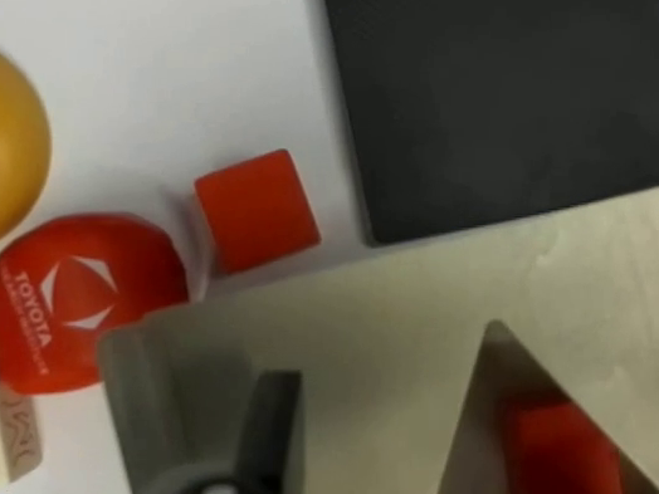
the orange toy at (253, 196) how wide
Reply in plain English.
My estimate is 30 millimeters.
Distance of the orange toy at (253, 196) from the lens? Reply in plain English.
Somewhere near 271 millimeters.
